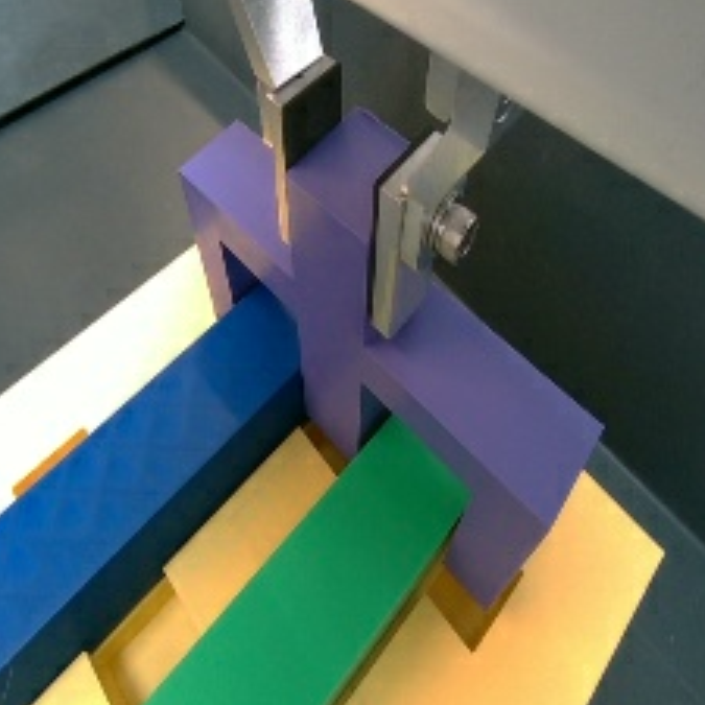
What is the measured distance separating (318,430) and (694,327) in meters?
0.180

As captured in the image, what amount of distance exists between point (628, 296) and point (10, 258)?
0.371 meters

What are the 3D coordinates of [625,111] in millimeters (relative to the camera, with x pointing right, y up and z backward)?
(34, 23, -64)

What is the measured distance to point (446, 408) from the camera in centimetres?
14.3

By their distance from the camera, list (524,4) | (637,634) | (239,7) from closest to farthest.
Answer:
1. (524,4)
2. (239,7)
3. (637,634)

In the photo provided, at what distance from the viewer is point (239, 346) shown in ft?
0.645

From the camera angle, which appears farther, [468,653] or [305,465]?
[305,465]

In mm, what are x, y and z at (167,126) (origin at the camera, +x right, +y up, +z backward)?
(-146, 134, -378)

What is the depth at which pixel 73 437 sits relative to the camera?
202 millimetres

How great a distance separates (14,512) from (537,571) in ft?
0.635

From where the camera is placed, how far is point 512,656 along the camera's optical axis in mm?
180

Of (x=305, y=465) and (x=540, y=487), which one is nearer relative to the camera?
(x=540, y=487)

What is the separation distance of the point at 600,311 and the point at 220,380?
0.653 feet

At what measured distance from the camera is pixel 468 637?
0.194m

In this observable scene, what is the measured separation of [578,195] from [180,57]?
0.339 meters

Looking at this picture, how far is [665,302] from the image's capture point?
0.243 metres

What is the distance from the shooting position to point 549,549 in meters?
0.199

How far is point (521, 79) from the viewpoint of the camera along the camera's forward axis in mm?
71

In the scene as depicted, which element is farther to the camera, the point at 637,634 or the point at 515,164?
the point at 515,164

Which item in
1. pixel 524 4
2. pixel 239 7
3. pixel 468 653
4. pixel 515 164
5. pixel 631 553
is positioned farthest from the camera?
pixel 515 164

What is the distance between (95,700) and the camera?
16.1 centimetres

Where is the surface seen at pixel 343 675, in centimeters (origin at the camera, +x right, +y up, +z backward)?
(-0.3, -7.4, -14.8)

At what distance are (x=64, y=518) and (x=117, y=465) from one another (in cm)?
2.1
